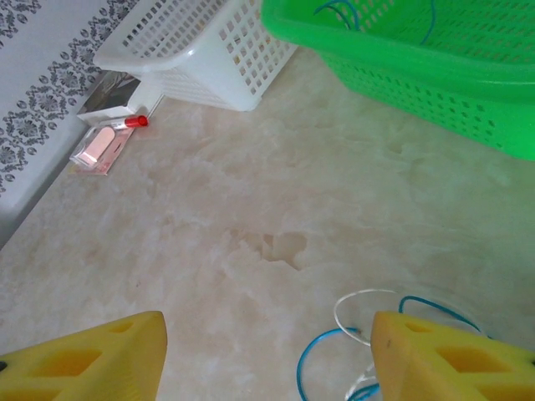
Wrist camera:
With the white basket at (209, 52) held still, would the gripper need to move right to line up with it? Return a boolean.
False
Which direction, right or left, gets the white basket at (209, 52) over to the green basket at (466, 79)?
Right.
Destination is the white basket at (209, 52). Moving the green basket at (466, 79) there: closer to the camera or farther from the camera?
Farther.
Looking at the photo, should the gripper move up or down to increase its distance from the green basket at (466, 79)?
Down.
